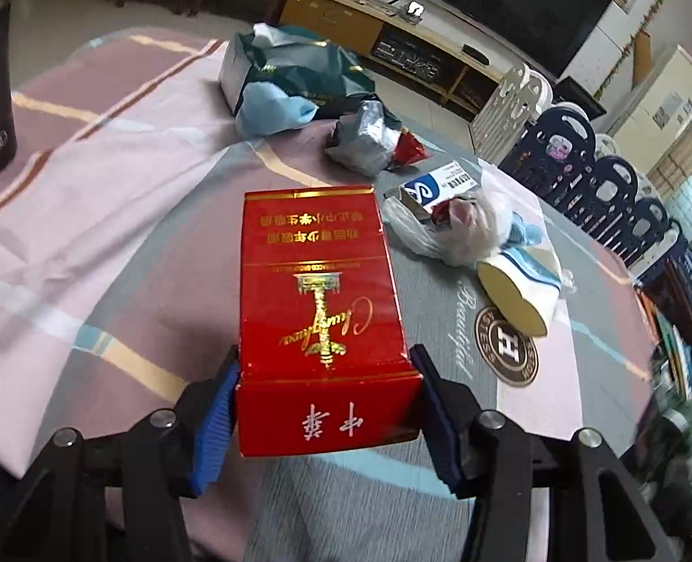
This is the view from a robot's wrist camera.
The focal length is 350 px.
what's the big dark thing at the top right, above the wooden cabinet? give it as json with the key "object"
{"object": "tv"}
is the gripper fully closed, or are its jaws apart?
its jaws are apart, so it's not fully closed.
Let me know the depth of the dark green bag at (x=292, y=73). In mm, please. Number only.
299
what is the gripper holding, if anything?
a red cigarette box
